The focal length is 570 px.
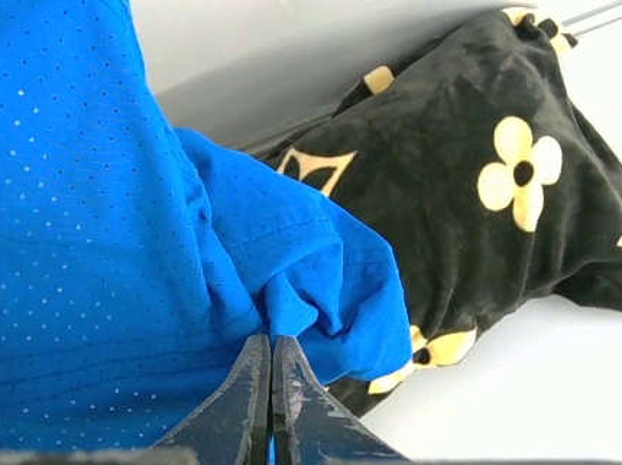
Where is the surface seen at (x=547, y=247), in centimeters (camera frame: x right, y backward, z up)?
(24.9, -60.9, -1.7)

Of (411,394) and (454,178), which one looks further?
(411,394)

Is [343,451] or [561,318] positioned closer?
[343,451]

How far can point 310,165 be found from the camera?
651 mm

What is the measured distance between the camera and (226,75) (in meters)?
0.738

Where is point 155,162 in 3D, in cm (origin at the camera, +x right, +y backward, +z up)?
(-4.2, -15.1, 1.9)

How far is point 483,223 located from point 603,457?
1.017ft

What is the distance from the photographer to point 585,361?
2.214 ft

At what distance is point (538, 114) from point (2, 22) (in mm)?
570

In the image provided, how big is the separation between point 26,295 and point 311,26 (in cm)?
60.4

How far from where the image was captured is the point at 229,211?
171 mm

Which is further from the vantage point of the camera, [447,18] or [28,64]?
[447,18]

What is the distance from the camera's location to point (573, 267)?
0.622m

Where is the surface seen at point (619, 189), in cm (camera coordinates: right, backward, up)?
(33.4, -63.0, 4.5)

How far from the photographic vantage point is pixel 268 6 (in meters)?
0.631

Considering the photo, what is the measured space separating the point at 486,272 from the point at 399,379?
0.187m

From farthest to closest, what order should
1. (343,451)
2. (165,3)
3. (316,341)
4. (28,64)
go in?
(165,3)
(316,341)
(28,64)
(343,451)

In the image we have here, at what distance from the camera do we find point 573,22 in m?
0.770

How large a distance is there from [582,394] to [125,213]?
0.664 meters

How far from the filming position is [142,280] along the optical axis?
149 millimetres

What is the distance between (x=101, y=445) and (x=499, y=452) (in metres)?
0.643

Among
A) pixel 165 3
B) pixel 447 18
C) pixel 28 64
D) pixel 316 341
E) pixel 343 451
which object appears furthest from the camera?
pixel 447 18

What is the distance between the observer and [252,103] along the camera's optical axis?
2.693 feet
